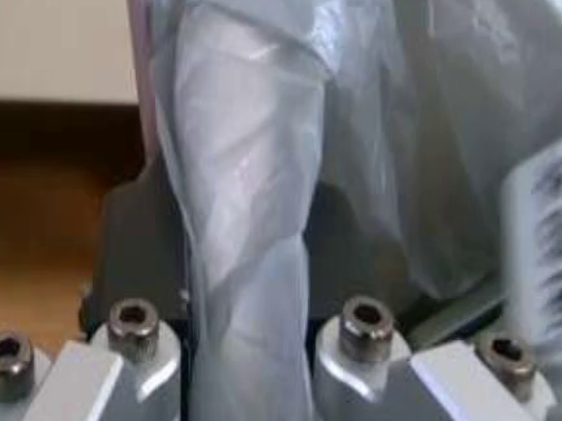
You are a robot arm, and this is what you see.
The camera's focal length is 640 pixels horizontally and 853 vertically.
Input: What's the camera's distance to the spot at [207, 59]?
[A] 4.5 inches [B] 2.7 inches [C] 7.4 inches [D] 12.3 inches
Output: A
Input: The spot at [338, 253] is how far from the spot at [207, 59]?
[A] 0.7 inches [B] 0.4 inches [C] 1.3 inches [D] 2.6 inches
Output: C
Input: How far is the spot at [438, 97] from me, looking through this camera?
[A] 5.6 inches [B] 9.3 inches
Output: A
Input: Which object has the greater depth, the spot at [338, 253] or the spot at [451, 408]?
[A] the spot at [338, 253] [B] the spot at [451, 408]
Output: A
Input: What's the distance to the spot at [228, 233] from the camera position?
[A] 4.1 inches [B] 6.7 inches
Output: A
Input: how far away is the spot at [82, 71] from the camera in this shot
[A] 24.2 inches [B] 13.7 inches
Output: B
